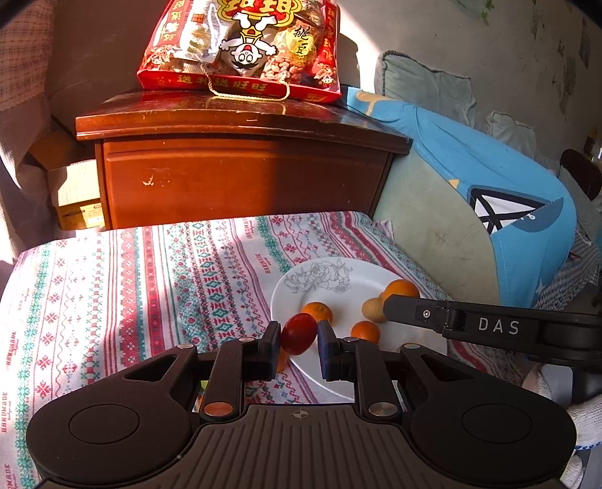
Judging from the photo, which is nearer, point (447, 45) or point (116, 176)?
point (116, 176)

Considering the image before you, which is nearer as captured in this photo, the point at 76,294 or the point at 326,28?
the point at 76,294

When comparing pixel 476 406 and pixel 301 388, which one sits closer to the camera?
pixel 476 406

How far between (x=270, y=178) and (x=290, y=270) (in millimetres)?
145

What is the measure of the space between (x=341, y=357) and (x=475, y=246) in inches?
12.91

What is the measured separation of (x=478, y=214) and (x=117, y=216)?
1.613 ft

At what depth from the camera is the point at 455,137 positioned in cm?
33.8

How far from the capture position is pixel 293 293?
30.8 cm

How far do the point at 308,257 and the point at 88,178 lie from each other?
40.6 centimetres

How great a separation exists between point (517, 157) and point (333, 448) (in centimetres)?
38.8

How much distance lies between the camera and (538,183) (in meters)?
0.24

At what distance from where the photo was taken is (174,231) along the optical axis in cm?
34.0

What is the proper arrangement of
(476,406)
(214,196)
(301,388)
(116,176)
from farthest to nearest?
1. (214,196)
2. (116,176)
3. (301,388)
4. (476,406)

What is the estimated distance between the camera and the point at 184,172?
33.2cm

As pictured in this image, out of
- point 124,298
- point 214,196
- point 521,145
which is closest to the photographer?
point 124,298

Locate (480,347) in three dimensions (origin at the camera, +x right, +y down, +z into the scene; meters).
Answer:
(0.232, 0.114, 0.299)

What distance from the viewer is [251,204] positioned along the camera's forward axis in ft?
1.32

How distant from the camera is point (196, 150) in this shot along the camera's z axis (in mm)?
319

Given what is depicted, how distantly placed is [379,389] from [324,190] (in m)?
0.40

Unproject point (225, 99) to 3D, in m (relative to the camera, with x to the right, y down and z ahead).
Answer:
(-0.121, -0.253, 0.380)

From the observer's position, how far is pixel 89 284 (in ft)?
0.83

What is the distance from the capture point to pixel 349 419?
58mm

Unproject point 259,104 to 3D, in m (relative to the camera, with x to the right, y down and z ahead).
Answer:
(-0.064, -0.235, 0.376)
